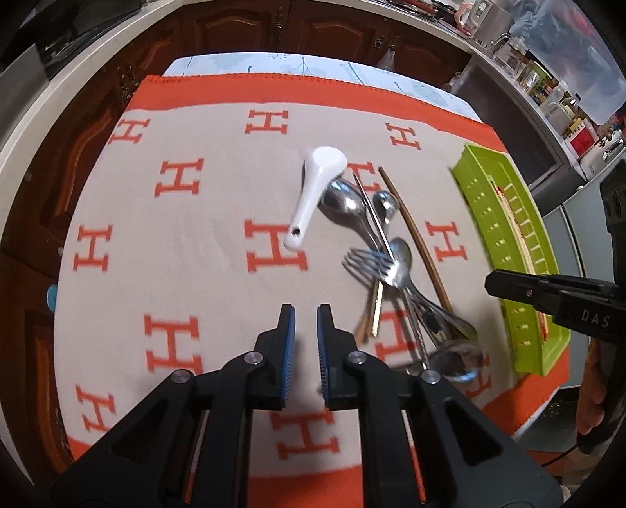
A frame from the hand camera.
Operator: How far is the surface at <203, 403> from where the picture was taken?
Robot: 6.3 cm
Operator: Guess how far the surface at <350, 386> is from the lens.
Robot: 6.8 cm
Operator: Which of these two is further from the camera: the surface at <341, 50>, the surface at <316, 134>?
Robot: the surface at <341, 50>
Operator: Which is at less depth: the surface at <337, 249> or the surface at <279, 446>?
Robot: the surface at <279, 446>
